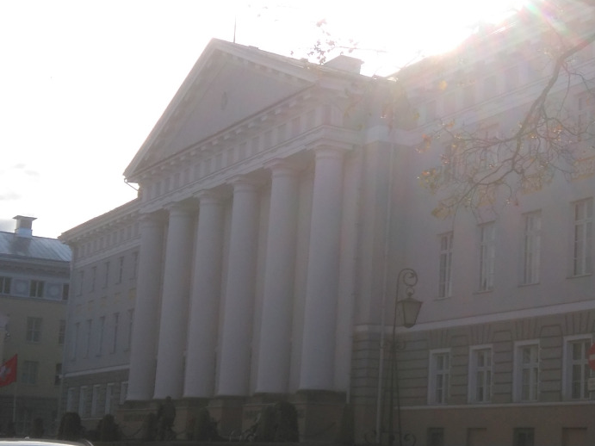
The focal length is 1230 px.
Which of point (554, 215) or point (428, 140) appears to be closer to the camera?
point (428, 140)

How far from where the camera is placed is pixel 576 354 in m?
37.4

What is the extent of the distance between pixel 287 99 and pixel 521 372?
16.6 meters

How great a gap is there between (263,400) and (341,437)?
24.1 meters

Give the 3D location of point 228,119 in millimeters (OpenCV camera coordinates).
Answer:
(-3038, -4672, 56601)

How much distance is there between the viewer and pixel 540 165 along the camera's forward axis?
1504 centimetres

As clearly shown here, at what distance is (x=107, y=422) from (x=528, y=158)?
84.5ft

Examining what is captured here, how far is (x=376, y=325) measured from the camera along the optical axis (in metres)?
47.1

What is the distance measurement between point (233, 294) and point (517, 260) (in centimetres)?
1605

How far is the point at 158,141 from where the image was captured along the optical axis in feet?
209

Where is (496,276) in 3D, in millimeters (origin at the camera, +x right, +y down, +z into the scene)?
(6900, 1861, 42119)

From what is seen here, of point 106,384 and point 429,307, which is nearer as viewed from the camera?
point 429,307

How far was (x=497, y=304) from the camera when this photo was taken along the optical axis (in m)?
41.5

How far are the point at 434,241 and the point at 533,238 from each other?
19.5ft

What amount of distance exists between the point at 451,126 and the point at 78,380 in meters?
62.6

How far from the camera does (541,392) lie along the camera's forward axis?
38047mm

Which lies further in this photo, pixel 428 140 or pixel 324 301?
pixel 324 301

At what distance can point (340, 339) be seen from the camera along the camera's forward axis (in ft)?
157

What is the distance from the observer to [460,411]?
41842 mm

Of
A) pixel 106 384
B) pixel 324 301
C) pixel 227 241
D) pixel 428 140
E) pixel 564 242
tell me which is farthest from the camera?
pixel 106 384

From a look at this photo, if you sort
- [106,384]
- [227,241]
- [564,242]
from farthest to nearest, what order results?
[106,384]
[227,241]
[564,242]

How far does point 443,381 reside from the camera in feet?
143

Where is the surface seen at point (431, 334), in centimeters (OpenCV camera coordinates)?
(492, 408, 4459)
